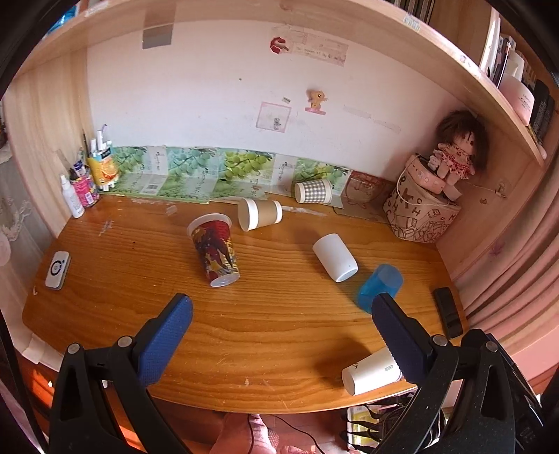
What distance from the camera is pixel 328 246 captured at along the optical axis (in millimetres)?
422

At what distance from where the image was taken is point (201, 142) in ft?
1.61

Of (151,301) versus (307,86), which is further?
(307,86)

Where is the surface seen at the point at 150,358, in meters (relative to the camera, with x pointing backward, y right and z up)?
(-0.062, -0.051, -0.049)

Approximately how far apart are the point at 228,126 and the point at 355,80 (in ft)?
1.06

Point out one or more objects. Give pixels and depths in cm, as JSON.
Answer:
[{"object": "bench", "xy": [266, 331], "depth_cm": 33.5}]

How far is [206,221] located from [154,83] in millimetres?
381

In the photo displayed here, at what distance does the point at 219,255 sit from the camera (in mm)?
346

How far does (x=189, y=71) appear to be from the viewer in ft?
1.15

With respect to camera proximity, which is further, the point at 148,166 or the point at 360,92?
the point at 148,166

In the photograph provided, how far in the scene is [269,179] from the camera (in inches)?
23.05

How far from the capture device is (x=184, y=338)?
296 millimetres

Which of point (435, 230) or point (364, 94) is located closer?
point (364, 94)

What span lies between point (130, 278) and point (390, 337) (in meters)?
0.43

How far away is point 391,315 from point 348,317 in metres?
0.33

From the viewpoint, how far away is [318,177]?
0.58 metres

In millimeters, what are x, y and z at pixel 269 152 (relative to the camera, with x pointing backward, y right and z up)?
(-524, -28, 209)

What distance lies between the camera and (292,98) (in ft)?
1.37
